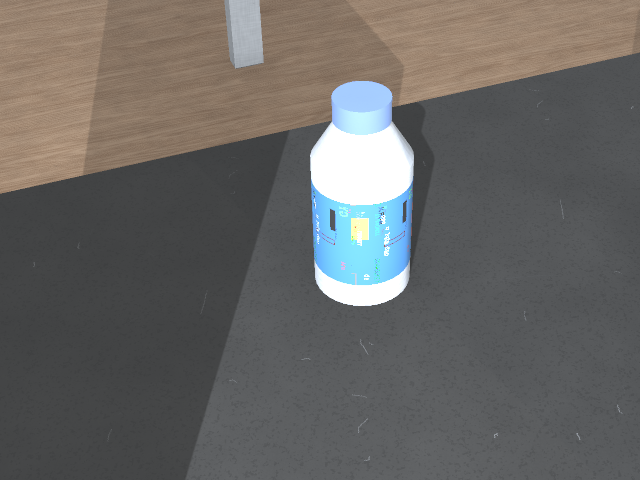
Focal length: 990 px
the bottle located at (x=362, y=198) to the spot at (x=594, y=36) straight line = 184.7 cm
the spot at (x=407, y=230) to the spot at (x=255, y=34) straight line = 162.9 cm
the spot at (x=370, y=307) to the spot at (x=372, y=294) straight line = 0.8 cm
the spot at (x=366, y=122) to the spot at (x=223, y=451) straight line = 17.1 cm
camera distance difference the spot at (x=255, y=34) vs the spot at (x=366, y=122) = 160.7 cm
